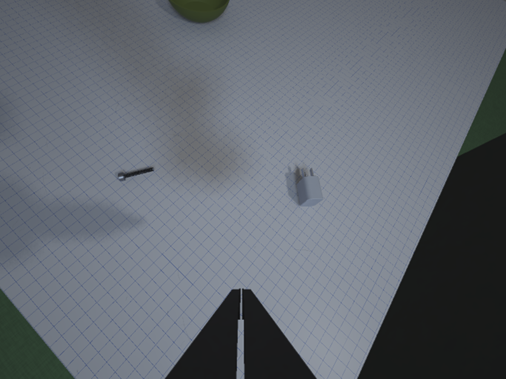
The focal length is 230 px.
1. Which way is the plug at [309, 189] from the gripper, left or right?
Right
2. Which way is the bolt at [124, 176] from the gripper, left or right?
Left
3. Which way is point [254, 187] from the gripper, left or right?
Right
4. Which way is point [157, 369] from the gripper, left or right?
Left
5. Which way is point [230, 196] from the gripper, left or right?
Left
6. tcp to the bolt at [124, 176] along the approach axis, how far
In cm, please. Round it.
16cm
